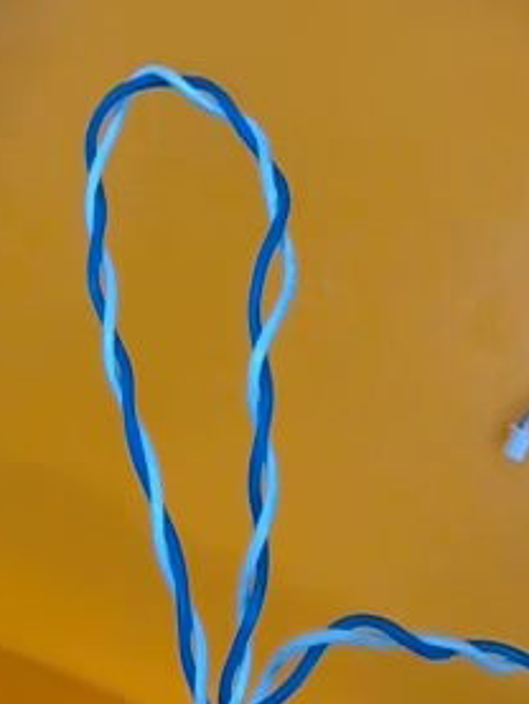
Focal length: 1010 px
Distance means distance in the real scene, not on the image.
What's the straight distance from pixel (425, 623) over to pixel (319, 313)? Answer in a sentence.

Pixel (425, 623) and pixel (319, 313) are 89 millimetres apart.

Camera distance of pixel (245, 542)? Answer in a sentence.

From the lens, pixel (245, 542) is about 258 millimetres away.

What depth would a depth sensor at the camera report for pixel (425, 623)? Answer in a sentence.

Pixel (425, 623) is at a depth of 267 millimetres.

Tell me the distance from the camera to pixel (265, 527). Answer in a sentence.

Looking through the camera, pixel (265, 527) is about 256 millimetres away.

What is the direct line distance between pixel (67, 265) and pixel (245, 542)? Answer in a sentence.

Pixel (67, 265) and pixel (245, 542) are 83 millimetres apart.

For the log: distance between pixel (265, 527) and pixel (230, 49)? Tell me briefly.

Straight-line distance, pixel (265, 527) to pixel (230, 49): 116 millimetres.

